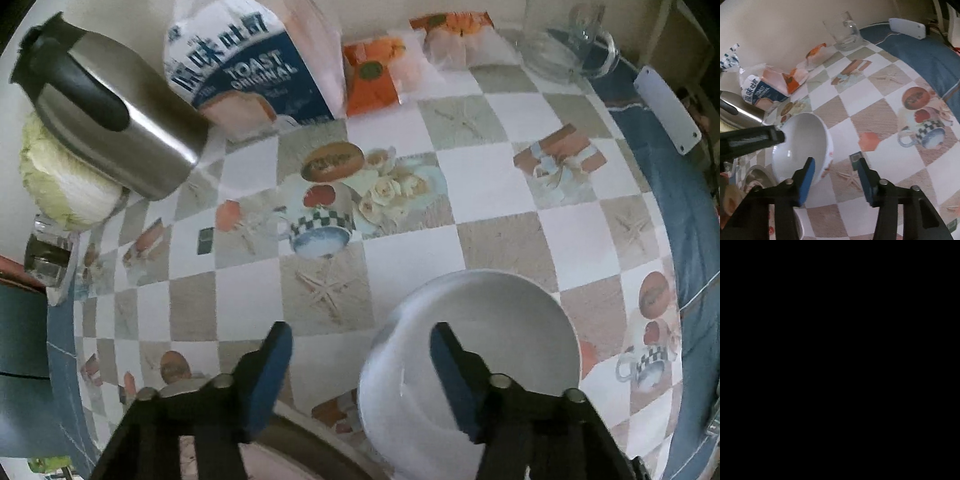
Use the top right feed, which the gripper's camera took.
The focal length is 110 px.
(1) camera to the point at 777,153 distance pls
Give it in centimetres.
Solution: 16.5 centimetres
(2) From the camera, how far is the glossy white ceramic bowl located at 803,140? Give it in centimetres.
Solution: 17.6 centimetres
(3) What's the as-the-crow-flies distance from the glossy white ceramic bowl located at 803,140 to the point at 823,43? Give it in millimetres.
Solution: 314 millimetres
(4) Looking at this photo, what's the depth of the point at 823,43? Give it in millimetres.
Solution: 309 millimetres
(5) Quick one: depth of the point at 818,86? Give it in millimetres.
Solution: 268 millimetres
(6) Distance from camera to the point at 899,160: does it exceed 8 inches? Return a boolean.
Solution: false
